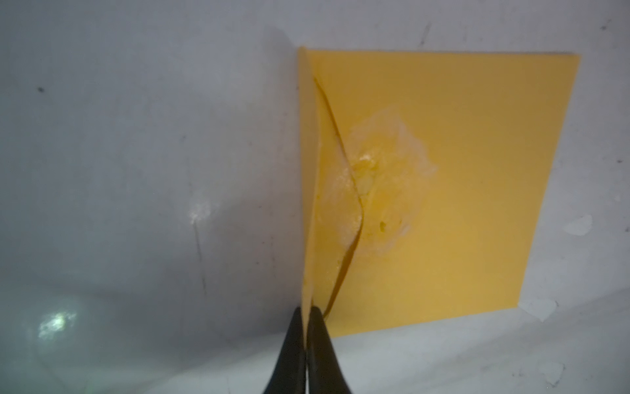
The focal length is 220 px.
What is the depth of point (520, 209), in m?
0.097
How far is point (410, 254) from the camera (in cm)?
9.3
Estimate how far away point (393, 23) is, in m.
0.069
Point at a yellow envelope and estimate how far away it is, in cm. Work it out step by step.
Location: (430, 134)
Opposite edges: (432, 320), (438, 53)
Apparent size = sqrt((438 - 432)^2 + (320 - 53)^2) = 267 px
Actual size ≈ 10.7 cm
Distance from the camera = focal length * actual size / apparent size = 220 * 10.7 / 267 = 8.8 cm
